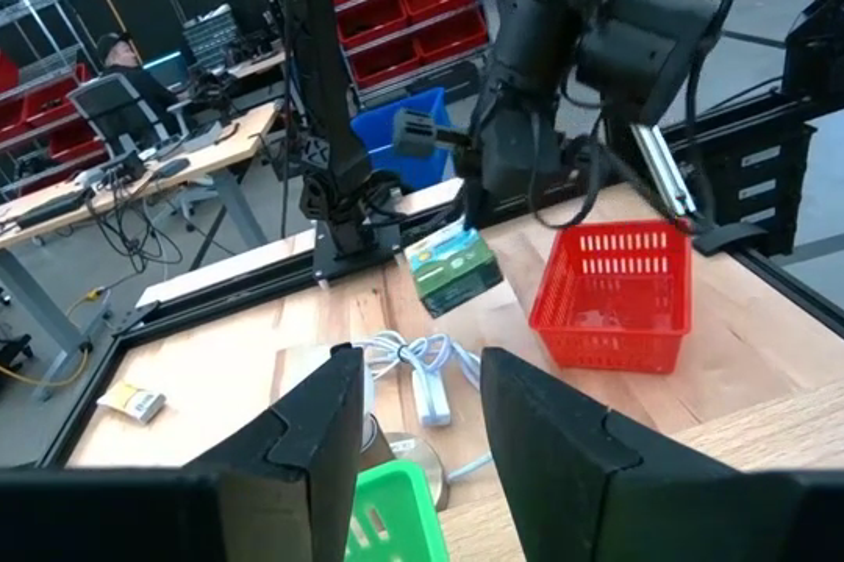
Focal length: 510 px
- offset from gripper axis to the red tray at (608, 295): 8.2 inches right, 4.7 inches down
